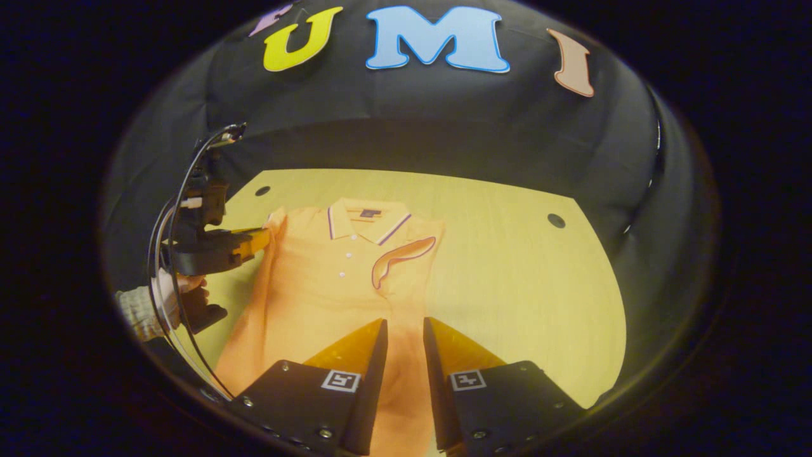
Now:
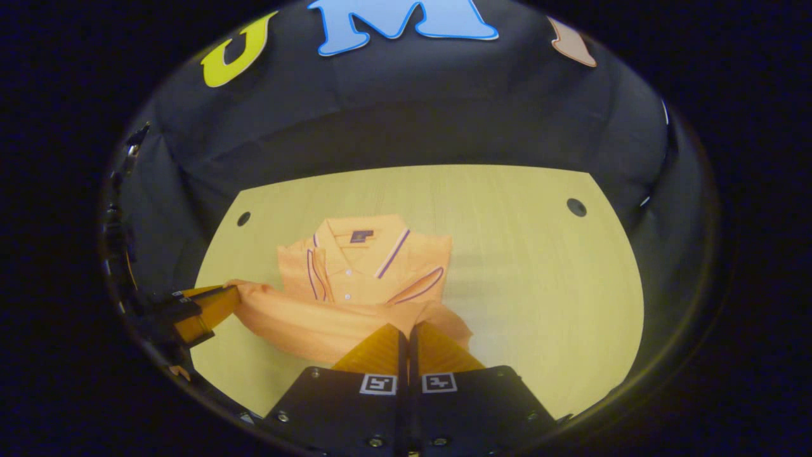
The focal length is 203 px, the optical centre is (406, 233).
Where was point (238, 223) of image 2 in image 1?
[256, 194]
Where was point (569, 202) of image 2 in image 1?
[550, 216]
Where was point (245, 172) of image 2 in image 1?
[271, 156]
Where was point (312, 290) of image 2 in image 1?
[318, 247]
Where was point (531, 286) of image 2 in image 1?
[509, 269]
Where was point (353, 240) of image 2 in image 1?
[362, 215]
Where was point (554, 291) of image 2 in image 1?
[530, 275]
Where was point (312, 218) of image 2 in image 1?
[328, 198]
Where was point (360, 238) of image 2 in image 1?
[369, 215]
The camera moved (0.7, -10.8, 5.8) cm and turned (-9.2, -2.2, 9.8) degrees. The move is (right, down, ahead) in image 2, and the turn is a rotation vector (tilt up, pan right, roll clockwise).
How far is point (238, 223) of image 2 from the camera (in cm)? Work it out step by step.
Same point in image 1: (256, 194)
Lens distortion: too large to triangulate
Depth ≈ 44.6 cm
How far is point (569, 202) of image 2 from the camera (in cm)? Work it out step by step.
Same point in image 1: (550, 216)
Lens distortion: too large to triangulate
Depth ≈ 35.1 cm
